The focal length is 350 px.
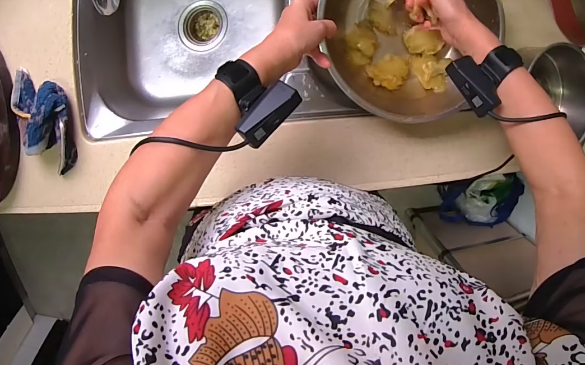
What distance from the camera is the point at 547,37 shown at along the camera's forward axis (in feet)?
1.56

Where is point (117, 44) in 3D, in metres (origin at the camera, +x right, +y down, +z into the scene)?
(-0.368, -0.258, 0.593)

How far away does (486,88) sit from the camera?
1.077 feet

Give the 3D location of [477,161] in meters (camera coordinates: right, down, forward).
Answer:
(0.331, -0.034, 0.560)

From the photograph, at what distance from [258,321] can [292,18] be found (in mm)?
328

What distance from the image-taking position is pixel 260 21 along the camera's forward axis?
0.66 meters

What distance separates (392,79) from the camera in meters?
0.50

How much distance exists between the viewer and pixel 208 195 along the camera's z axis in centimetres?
57.9

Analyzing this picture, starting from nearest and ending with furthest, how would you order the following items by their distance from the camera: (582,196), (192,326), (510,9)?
(192,326) → (582,196) → (510,9)

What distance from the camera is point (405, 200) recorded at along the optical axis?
1.50 meters

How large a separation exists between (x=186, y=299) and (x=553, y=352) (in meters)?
0.24

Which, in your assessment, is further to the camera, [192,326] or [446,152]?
[446,152]

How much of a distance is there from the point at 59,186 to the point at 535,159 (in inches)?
29.95

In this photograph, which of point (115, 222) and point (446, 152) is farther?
point (446, 152)

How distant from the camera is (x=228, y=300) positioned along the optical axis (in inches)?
8.40

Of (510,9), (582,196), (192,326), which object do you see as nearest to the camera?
(192,326)

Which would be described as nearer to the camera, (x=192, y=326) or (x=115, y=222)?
(x=192, y=326)

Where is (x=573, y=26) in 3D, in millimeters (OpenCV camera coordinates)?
(485, -274, 412)

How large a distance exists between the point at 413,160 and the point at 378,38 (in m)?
0.22

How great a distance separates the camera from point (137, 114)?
633mm

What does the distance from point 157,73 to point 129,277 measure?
22.18 inches

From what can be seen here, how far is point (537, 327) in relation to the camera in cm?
18.1

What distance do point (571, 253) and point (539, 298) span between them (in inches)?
1.92
